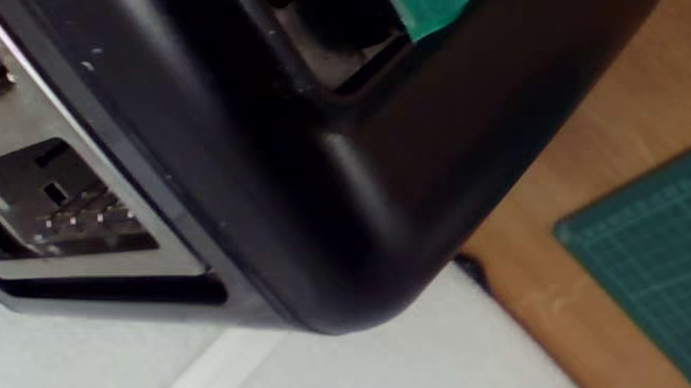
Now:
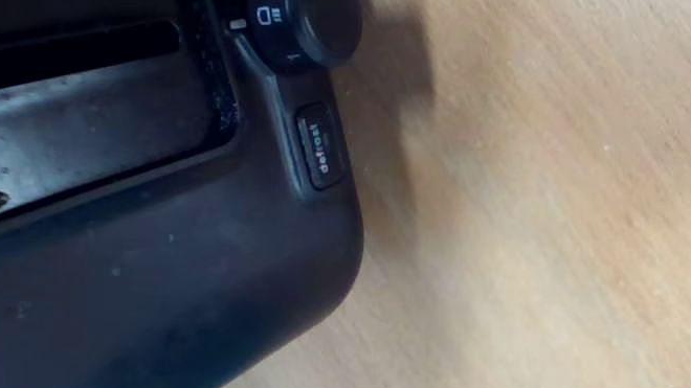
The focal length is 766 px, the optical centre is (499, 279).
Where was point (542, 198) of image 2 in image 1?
out of view
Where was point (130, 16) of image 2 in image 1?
out of view
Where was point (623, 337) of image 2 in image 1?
out of view
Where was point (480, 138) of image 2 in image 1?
out of view
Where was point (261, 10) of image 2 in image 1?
out of view
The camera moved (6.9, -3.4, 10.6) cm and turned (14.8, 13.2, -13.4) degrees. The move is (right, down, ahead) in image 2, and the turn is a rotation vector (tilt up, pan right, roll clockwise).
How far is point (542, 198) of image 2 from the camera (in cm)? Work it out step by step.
Match in image 1: out of view, so can't triangulate
Estimated depth ≈ 29.6 cm
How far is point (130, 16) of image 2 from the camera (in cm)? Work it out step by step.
Match in image 1: out of view, so can't triangulate
Estimated depth ≈ 21.6 cm
